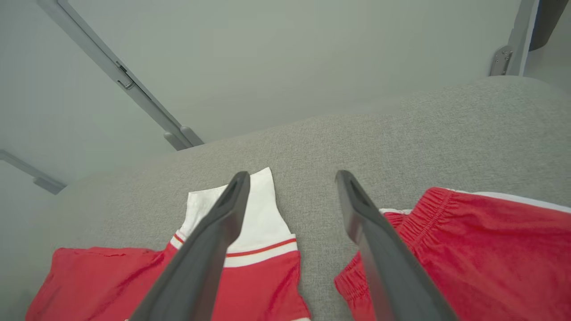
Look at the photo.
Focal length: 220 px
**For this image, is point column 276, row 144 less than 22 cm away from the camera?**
Nope.

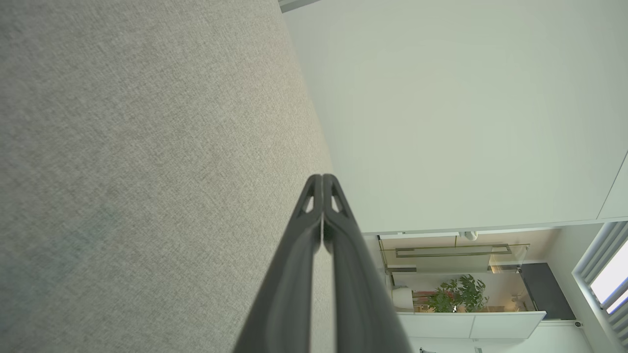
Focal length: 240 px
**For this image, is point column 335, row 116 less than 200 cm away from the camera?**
Yep.

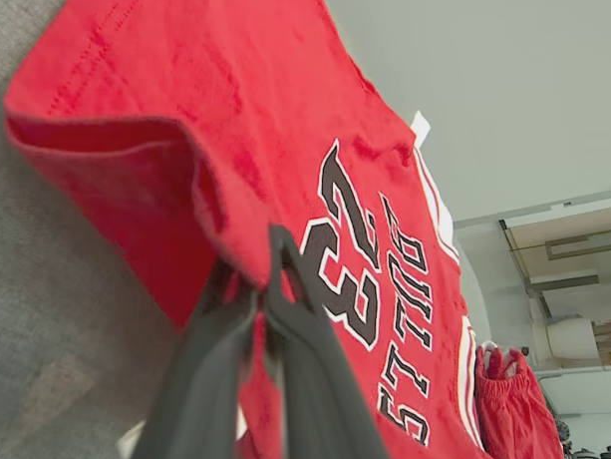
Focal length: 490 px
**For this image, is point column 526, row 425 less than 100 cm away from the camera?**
Yep.

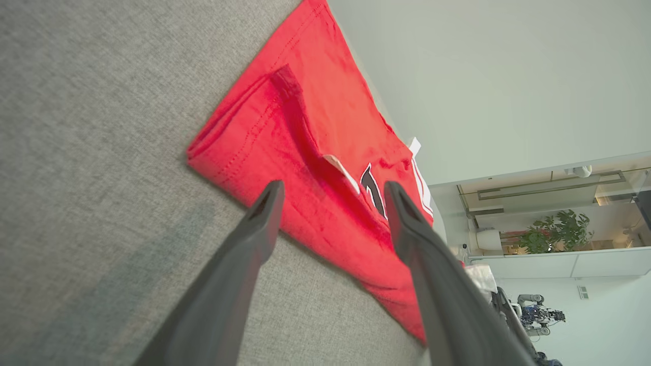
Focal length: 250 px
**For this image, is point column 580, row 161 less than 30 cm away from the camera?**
Nope.

